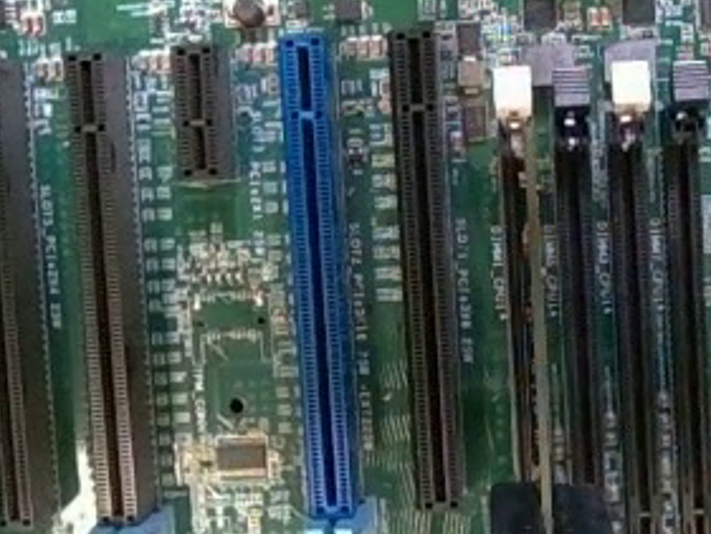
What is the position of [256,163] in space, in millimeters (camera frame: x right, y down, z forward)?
(-19, -21, 199)

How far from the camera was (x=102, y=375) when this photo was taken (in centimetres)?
19.9

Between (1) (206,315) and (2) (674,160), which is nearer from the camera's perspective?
(2) (674,160)

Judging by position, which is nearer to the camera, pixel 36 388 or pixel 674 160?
pixel 674 160

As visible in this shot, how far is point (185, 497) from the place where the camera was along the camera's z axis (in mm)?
206

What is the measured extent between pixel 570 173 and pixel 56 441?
11.5 centimetres

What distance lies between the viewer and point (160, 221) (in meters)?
0.203

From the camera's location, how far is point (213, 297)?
0.664 feet

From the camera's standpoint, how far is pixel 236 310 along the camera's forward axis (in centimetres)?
20.2

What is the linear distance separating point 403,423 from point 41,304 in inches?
2.98

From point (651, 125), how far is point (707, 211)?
0.020 metres

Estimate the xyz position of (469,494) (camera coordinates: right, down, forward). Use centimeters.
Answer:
(2.3, 4.5, 19.7)

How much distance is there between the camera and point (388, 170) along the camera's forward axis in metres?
0.195

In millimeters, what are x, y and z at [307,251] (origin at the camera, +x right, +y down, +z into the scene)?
(-9, -3, 191)

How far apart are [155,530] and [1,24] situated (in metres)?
0.105

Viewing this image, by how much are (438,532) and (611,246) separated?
66 millimetres

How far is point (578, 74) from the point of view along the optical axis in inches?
6.83

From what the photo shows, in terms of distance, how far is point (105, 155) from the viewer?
195mm

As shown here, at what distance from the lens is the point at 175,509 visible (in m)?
0.207

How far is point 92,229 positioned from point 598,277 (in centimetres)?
9.8
